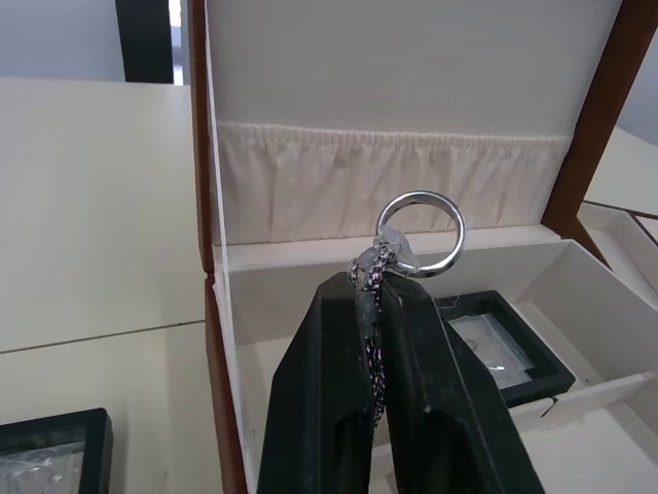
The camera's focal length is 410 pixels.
* **farther object (pixel (31, 189) | pixel (523, 378)):** pixel (31, 189)
* **pixel (277, 211) vs pixel (17, 236) farther:** pixel (17, 236)
* **est. distance pixel (380, 76) to pixel (31, 189) (m):** 0.268
* **depth at pixel (33, 323) (m):** 0.208
* **pixel (380, 76) depth estimate (m):** 0.193
